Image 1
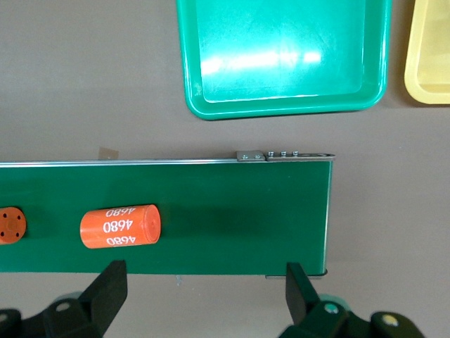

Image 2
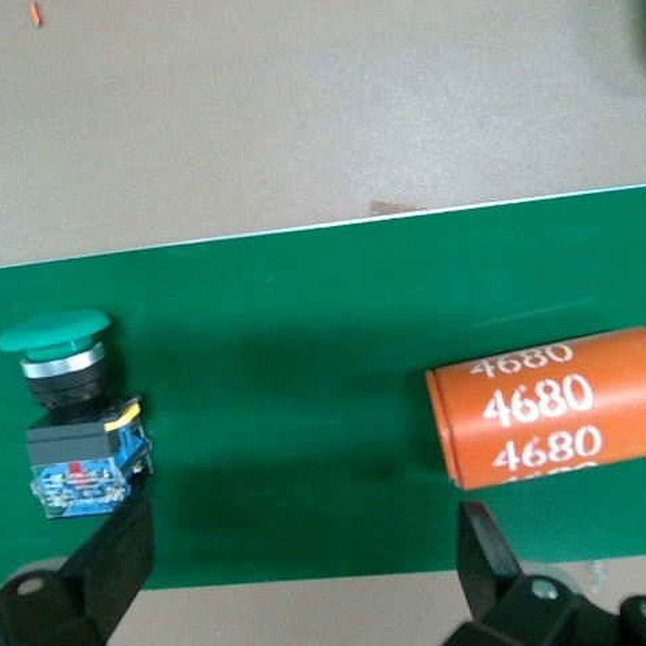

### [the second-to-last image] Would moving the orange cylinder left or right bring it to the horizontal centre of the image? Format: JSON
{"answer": "right"}

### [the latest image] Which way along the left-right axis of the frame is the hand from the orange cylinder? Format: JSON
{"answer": "left"}

